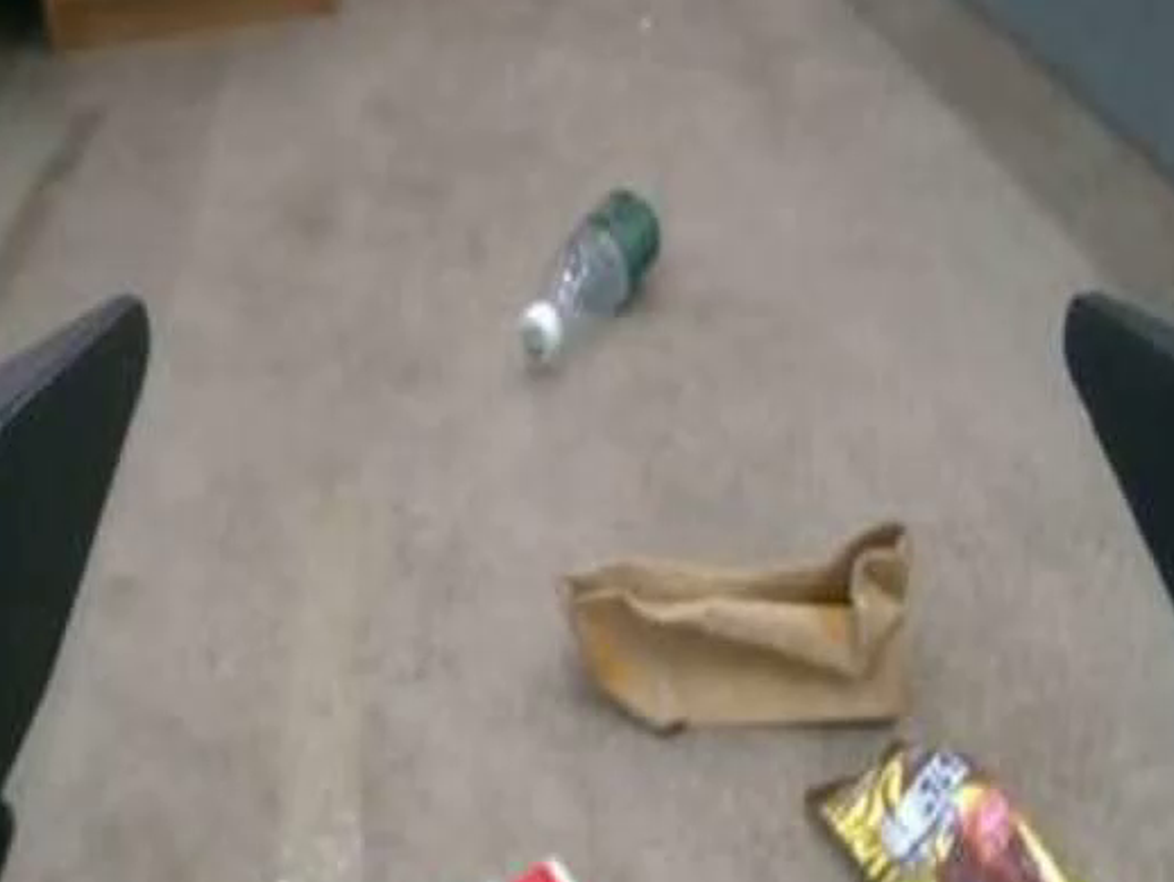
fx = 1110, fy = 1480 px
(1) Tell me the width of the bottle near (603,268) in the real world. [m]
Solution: Around 0.061 meters.
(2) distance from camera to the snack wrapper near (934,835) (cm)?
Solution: Around 50.4 centimeters.
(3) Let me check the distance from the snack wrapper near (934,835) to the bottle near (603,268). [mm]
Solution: Around 438 millimeters.
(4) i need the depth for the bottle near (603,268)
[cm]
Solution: Around 87.3 centimeters.
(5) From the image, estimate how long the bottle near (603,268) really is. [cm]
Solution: Around 14.5 centimeters.
